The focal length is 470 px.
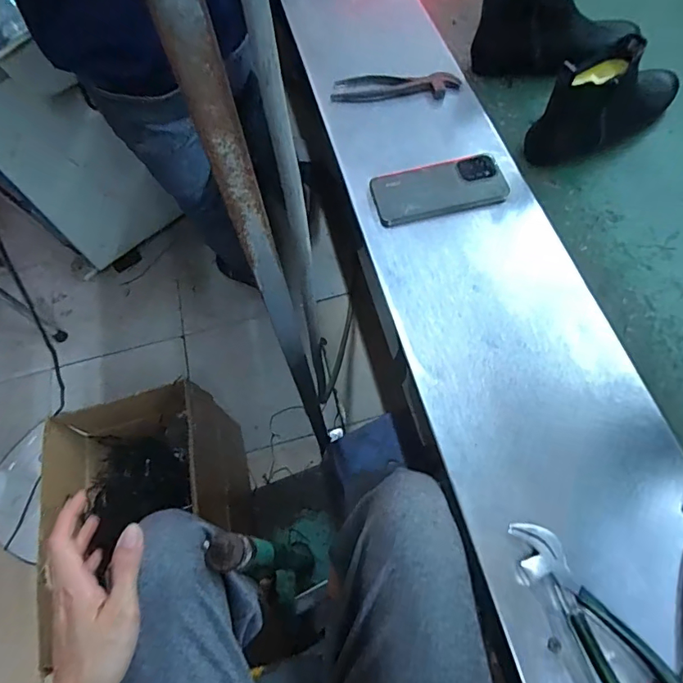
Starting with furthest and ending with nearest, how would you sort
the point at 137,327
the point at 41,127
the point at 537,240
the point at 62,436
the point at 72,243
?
the point at 137,327, the point at 72,243, the point at 41,127, the point at 62,436, the point at 537,240

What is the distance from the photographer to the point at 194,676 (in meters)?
0.43

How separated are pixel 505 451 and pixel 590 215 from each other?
362mm

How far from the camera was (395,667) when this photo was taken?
1.324 ft

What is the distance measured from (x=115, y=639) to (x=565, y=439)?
438 millimetres

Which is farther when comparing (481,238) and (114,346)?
(114,346)

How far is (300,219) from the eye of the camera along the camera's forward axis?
0.42 m

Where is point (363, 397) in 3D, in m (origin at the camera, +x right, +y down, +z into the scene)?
(0.061, 0.156, 1.321)

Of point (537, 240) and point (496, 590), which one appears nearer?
point (496, 590)

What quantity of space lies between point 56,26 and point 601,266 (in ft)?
2.67

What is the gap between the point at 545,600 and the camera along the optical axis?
16.43 inches

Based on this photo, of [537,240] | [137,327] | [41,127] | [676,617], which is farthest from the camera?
[137,327]

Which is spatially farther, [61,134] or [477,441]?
[61,134]

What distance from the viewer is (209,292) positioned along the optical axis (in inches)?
58.93

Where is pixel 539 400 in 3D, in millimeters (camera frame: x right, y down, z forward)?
(211, 62, 502)

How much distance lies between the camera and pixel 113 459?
1.09 meters

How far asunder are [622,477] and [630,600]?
10.9cm

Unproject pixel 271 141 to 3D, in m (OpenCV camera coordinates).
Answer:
(-0.052, -0.149, 0.346)

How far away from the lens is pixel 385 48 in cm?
75.9

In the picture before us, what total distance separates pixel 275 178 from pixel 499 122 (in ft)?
1.57

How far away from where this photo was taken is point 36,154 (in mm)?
1122

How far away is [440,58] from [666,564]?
2.394 ft

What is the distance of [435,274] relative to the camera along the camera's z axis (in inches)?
22.50
